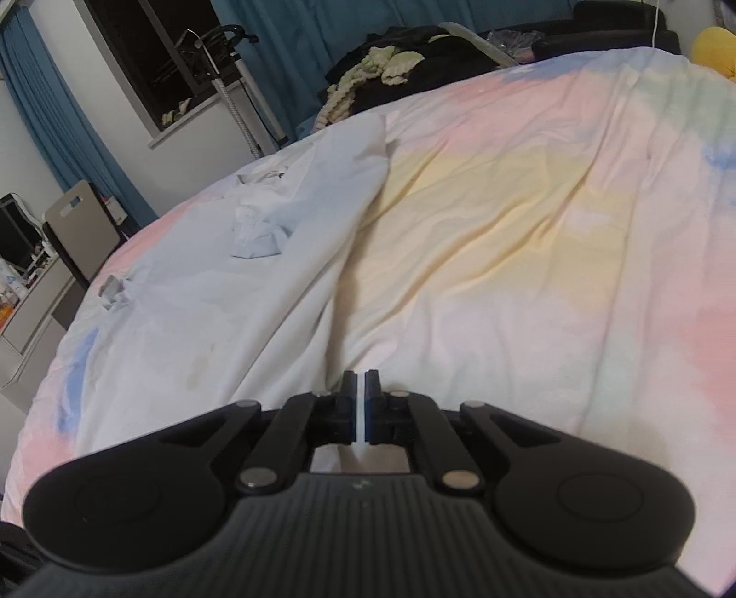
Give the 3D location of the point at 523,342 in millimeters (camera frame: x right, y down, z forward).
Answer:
(93, 26, 179)

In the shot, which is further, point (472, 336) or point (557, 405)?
point (472, 336)

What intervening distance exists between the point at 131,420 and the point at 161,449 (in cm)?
27.9

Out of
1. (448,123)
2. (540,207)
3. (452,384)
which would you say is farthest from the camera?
(448,123)

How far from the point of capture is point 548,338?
0.176m

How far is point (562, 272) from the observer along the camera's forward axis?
20.6cm

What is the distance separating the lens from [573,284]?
0.197 metres

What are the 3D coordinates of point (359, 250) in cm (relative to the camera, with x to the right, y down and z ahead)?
(-0.1, -4.1, 29.9)

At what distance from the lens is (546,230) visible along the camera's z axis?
0.235 meters

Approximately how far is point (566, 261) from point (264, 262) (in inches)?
11.15

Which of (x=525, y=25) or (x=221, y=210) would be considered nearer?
(x=221, y=210)

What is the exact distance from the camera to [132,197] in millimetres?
1639

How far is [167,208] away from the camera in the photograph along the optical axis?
1776 mm

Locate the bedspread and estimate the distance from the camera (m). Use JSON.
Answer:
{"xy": [529, 239], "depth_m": 0.233}

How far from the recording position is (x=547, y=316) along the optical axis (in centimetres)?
18.6

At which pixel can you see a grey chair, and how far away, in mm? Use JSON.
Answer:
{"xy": [83, 230], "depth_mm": 1027}

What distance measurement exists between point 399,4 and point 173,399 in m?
1.662

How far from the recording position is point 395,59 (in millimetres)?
1011

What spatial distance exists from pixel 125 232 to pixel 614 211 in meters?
2.156

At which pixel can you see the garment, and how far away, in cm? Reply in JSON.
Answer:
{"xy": [221, 295], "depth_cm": 34.0}
